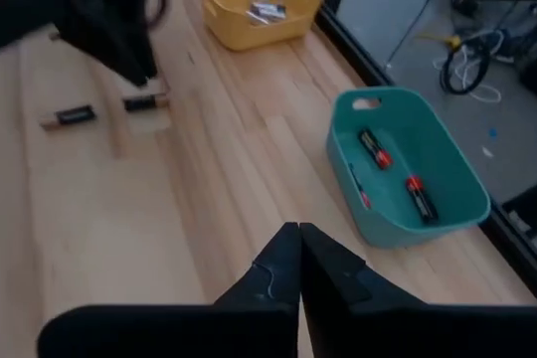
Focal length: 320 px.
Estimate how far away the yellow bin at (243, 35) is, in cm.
43.5
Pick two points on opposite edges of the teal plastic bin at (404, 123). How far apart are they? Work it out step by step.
Physical size ≈ 11.1 cm
Edge pixels: (341, 187), (453, 140)
Size in the image = √((453 − 341)² + (187 − 140)²) = 121 px
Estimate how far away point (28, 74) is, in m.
0.35
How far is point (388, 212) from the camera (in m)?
0.32
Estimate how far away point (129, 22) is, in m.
0.28
